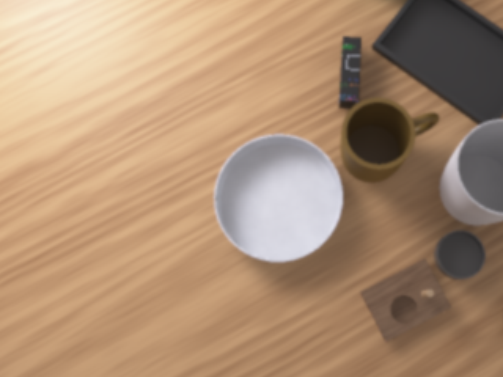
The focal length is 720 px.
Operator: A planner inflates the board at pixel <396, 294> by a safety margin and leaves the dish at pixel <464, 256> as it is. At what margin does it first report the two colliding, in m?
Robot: roughly 0.009 meters
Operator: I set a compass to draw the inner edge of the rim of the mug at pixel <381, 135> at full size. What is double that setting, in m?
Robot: roughly 0.066 meters
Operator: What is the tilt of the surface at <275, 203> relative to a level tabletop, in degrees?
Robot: roughly 0°
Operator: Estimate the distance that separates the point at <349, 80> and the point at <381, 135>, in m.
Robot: roughly 0.073 meters
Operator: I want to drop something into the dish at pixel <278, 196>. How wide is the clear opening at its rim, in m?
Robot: roughly 0.138 meters
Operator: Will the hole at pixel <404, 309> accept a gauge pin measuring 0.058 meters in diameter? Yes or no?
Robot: no
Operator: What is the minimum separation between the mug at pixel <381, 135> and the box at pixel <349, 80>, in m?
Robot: roughly 0.017 meters
